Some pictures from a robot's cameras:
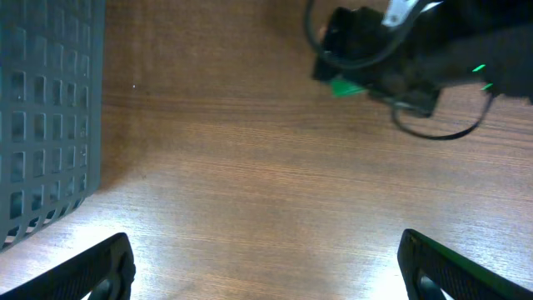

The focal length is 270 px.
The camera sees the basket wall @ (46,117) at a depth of 27.0 cm.
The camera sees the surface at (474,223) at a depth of 35.9 cm.
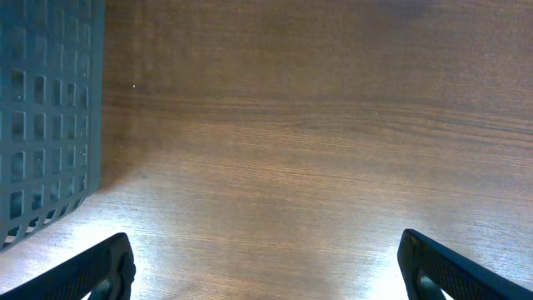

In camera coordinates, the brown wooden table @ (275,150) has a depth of 37.2 cm.
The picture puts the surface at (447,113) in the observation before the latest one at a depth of 35.2 cm.
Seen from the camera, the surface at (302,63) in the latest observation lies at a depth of 36.1 cm.
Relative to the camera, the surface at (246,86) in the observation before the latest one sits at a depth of 36.9 cm.
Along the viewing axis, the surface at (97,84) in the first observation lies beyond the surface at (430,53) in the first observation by 19.7 cm.
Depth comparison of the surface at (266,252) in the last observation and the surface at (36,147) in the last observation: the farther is the surface at (266,252) in the last observation.
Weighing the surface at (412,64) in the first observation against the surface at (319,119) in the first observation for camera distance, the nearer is the surface at (412,64) in the first observation.
